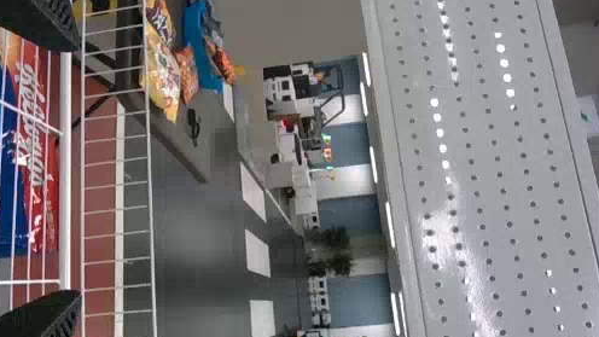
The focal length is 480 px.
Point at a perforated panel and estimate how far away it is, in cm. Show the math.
Position in the image: (505, 185)
Edge pixels: (391, 216), (596, 185)
Size in the image = sqrt((596 - 391)^2 + (216 - 185)^2) = 207 px
Physical size: about 19.3 cm
Distance from the camera = focal length * physical size / size in the image = 480 * 19.3 / 207 = 44.8 cm
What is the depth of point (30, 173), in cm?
48.6
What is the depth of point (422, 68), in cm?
48.5
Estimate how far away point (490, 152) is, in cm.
46.0
